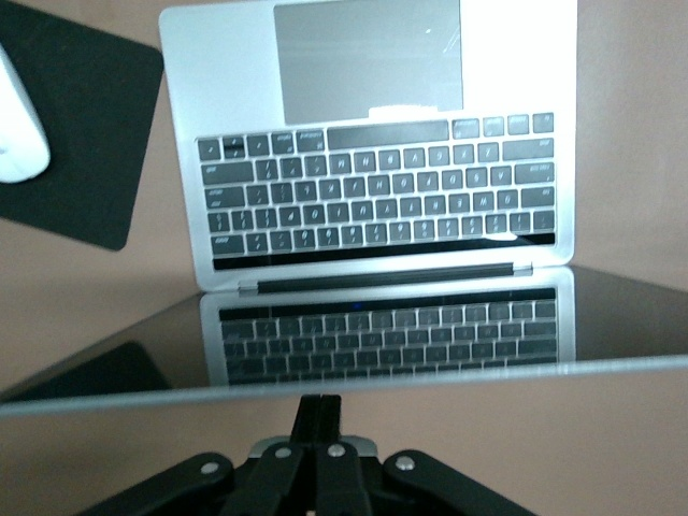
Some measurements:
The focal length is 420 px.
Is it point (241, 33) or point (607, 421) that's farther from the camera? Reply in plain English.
Of the two, point (241, 33) and point (607, 421), the farther is point (607, 421).

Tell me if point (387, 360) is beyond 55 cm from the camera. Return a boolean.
False

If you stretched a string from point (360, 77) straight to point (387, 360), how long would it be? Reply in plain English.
distance from point (360, 77) to point (387, 360) is roughly 21.3 cm

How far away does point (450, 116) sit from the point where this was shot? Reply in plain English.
The depth of point (450, 116) is 31.2 cm.

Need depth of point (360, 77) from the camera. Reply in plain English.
Point (360, 77) appears at a camera distance of 30.8 cm.

